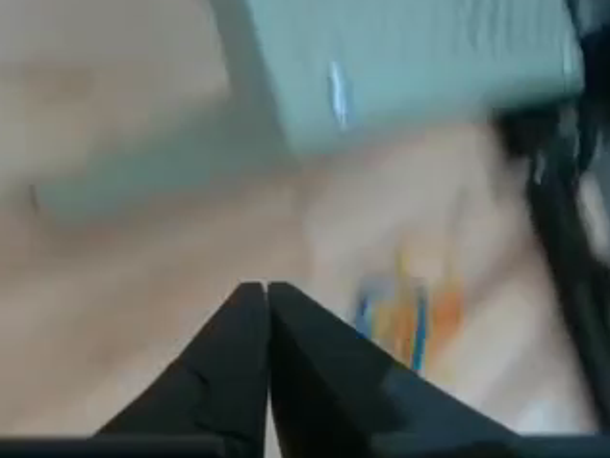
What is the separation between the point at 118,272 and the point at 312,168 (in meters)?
0.147

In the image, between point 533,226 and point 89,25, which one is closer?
point 89,25

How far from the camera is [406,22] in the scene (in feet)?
0.602

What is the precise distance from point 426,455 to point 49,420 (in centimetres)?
20.5

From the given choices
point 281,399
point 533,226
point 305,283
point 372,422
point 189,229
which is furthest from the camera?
point 533,226

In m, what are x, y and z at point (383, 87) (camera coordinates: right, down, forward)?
(0.020, -0.038, 0.169)

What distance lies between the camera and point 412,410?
0.066m

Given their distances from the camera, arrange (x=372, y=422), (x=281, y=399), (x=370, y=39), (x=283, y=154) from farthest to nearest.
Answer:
(x=370, y=39) → (x=283, y=154) → (x=281, y=399) → (x=372, y=422)

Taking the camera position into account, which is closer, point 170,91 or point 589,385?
point 170,91

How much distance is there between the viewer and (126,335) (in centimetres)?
25.0

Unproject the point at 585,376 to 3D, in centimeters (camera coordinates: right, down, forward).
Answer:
(24.7, 13.0, 60.3)

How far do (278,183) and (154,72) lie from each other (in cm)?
9.1

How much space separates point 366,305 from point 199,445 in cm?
34.6

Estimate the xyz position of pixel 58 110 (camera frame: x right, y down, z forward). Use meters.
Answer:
(-0.101, -0.049, 0.243)

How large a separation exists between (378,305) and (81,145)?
0.208 metres

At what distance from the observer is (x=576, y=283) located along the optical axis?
1.932 ft

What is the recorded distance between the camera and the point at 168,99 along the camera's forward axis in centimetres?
28.9

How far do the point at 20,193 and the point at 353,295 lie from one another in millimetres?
205

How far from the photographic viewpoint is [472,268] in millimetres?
485

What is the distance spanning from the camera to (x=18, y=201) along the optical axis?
0.223m

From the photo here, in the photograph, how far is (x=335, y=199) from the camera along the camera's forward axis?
0.374 metres

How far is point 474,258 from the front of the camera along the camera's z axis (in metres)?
0.488

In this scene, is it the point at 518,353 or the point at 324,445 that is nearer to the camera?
the point at 324,445
